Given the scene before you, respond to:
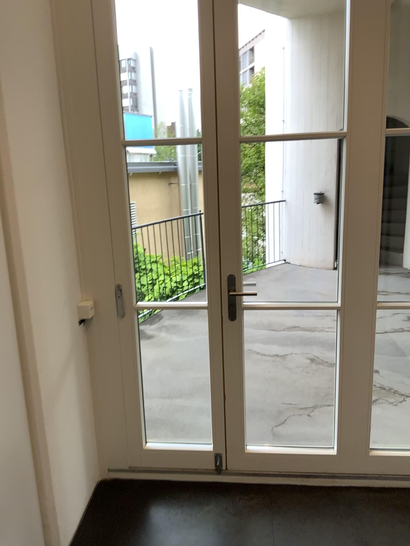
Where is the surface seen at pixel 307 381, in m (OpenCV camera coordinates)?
(0.77, 0.85, 3.37)

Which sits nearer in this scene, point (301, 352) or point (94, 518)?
point (94, 518)

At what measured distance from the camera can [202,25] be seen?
1.93m

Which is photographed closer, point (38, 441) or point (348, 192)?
point (38, 441)

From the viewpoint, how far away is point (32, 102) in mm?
1729

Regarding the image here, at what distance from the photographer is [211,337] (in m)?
2.22

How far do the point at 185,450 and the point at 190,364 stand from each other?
1315mm

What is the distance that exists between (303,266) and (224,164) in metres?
2.97

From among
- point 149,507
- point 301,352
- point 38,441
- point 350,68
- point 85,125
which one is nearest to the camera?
point 38,441

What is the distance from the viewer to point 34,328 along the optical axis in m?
1.70

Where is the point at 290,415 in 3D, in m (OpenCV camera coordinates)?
(0.55, 0.95, 2.91)

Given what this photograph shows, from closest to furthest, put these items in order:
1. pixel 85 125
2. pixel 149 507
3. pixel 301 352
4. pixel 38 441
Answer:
pixel 38 441, pixel 85 125, pixel 149 507, pixel 301 352

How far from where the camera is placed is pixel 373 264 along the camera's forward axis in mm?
2086

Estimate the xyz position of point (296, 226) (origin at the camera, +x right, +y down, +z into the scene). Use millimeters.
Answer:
(973, -430, 4777)

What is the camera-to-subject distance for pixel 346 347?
217 cm

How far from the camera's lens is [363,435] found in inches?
89.7

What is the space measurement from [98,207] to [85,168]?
0.60 feet

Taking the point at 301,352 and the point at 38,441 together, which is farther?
the point at 301,352

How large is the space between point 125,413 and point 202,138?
1.44 meters

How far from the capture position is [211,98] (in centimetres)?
199

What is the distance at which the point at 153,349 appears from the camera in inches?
150

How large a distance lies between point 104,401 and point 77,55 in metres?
1.66

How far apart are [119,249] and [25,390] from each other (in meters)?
0.76
